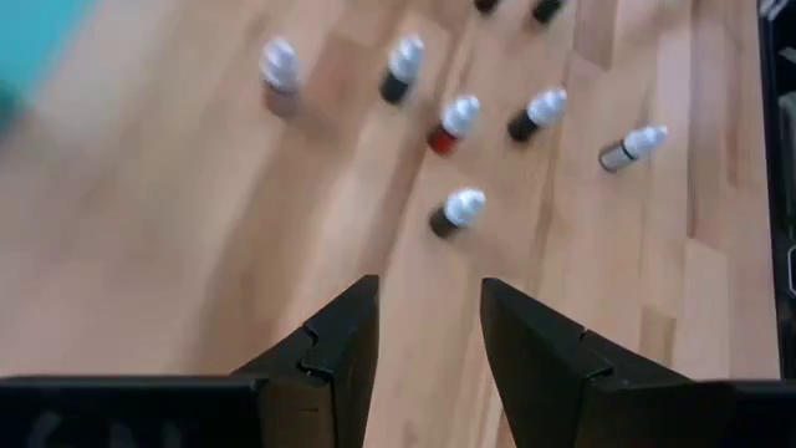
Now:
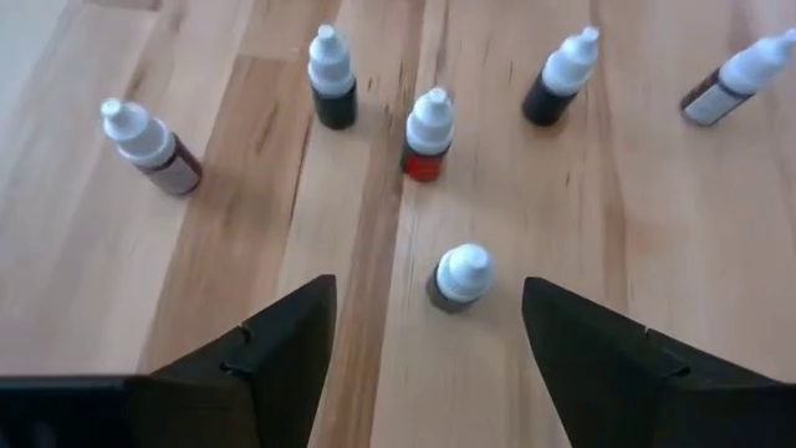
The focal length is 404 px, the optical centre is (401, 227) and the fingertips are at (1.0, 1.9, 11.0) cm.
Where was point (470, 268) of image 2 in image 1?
[473, 202]
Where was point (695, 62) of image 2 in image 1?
[613, 128]
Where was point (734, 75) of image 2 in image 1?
[631, 144]
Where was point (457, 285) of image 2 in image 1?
[462, 211]
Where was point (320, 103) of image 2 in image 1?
[389, 83]
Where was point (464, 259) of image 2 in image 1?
[472, 195]
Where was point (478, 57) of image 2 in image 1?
[487, 84]
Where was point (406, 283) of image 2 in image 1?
[415, 216]
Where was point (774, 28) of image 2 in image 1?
[661, 123]
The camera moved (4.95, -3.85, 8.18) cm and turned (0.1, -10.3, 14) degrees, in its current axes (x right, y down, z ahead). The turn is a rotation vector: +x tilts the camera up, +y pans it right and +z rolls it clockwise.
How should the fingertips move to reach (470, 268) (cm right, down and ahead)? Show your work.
Same point in image 1: (473, 202)
Lens distortion: small
Corrected for the turn = (473, 202) rotated by (-0.1, 10.3, -14) degrees = (542, 175)
Parallax in y = 175 - 268 = -93 px
Pixels from centre = 175 - 227 = -52 px
Depth = (focal length * move down - pixels from centre * move ahead) / parallax = (404 * (-3.85) - (-52) * 8.18) / (-93) = (-1555.4 - (-425.36)) / (-93) = -1130.04 / (-93) = 12.2 cm
Right of the camera = (x - centre x) * depth / focal length = (470 - 401) * 12.2 / 404 = 2.1 cm
Down from the camera = (y - centre y) * depth / focal length = (268 - 227) * 12.2 / 404 = 1.2 cm
Offset = (right, down, depth) - fingertips = (2.1, 1.2, 12.2) - (1.0, 1.9, 11.0) = (1.1, -0.7, 1.2) cm
Between the fingers? maybe
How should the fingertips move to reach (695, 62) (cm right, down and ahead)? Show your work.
Same point in image 1: (613, 128)
Lens distortion: small, but there's too little parallax to triangulate reliably
Depth by eye ≈ 20.9 cm
Right of the camera ≈ 15.5 cm
Down from the camera ≈ -8.6 cm
Offset = (right, down, depth) - fingertips = (15.5, -8.6, 20.9) - (1.0, 1.9, 11.0) = (14.5, -10.5, 9.9) cm
Between the fingers? no
